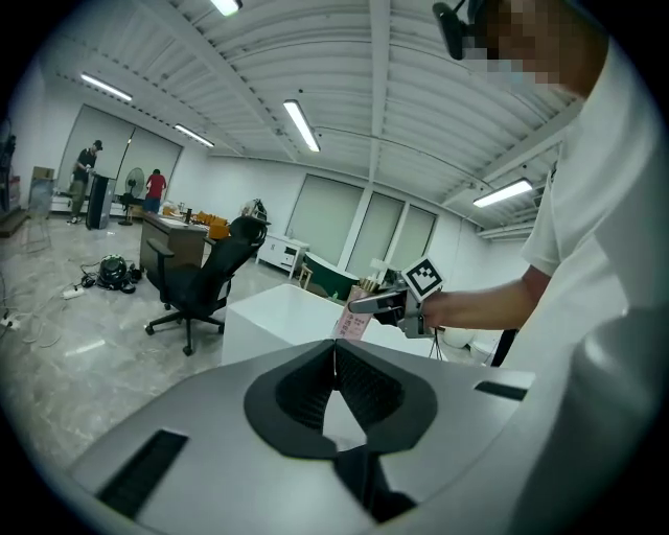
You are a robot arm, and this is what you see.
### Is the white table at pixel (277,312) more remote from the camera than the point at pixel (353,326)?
Yes.

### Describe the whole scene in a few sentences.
A gripper's black jaws and grey body fill the foreground, and beside it someone in a white shirt holds a device with a black-and-white square marker over a white surface. Behind them is a large room with a shiny grey floor, a black office chair, a desk and tall covered windows. Two more people stand in the far left of the room, under a white ceiling with strip lights.

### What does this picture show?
It shows a wide-angle view from a gripper in a bright, open workroom, with a person in white using a handheld device nearby and other people in the background.

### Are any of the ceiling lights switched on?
Yes, the ceiling lights are on.

